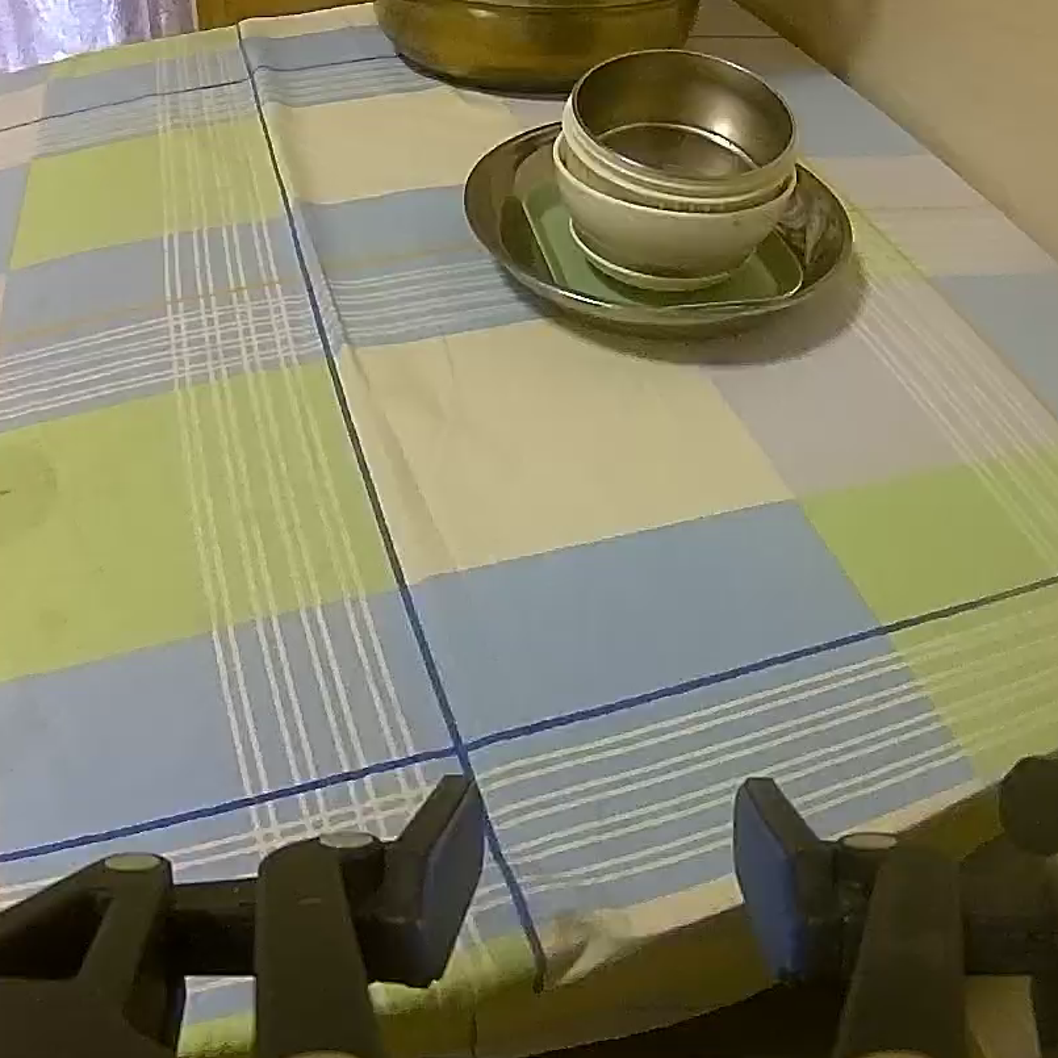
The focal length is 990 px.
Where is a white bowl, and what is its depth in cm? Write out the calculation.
Position in the image: (647, 239)
Edges: (566, 205), (768, 231)
Apparent size = sqrt((768 - 566)**2 + (231 - 205)**2) = 204 px
Actual size ~ 10.2 cm
Depth = focal length * actual size / apparent size = 990 * 10.2 / 204 = 49.5 cm
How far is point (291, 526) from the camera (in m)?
0.399
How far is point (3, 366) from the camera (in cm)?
44.3
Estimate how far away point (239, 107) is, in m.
0.636
